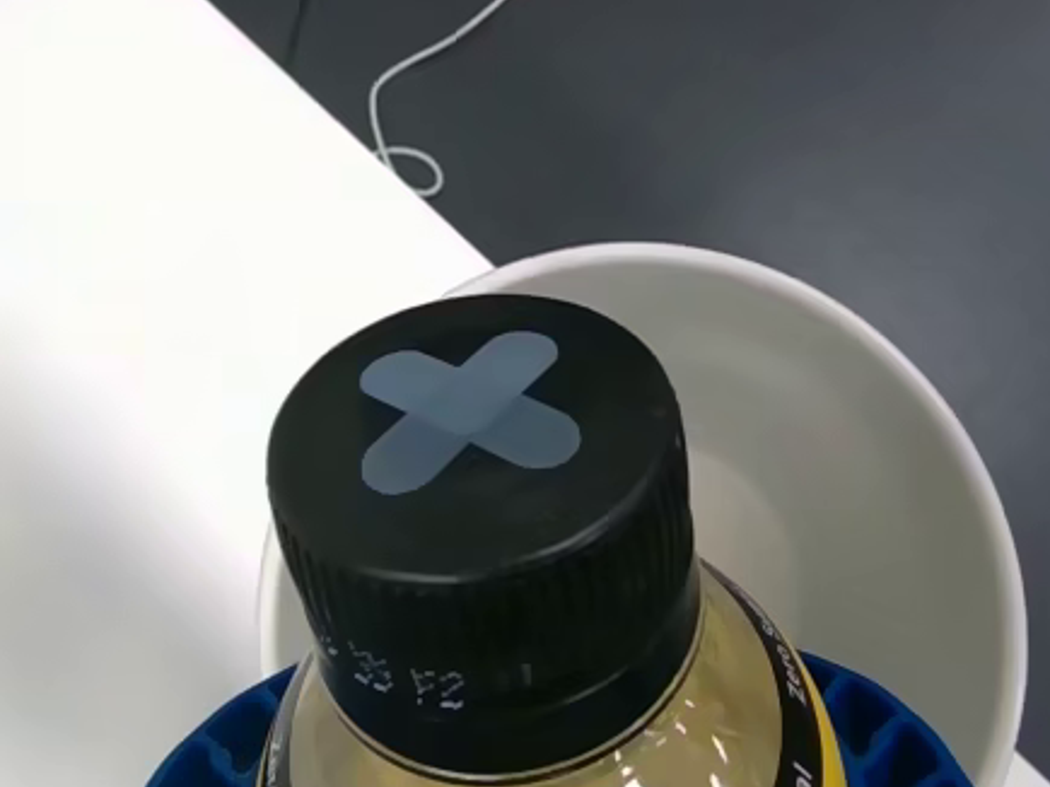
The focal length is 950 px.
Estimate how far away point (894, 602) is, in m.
0.317
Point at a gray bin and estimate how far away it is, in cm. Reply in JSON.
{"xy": [932, 428], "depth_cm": 26.4}
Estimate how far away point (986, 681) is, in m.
0.249
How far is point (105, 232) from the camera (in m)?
0.565
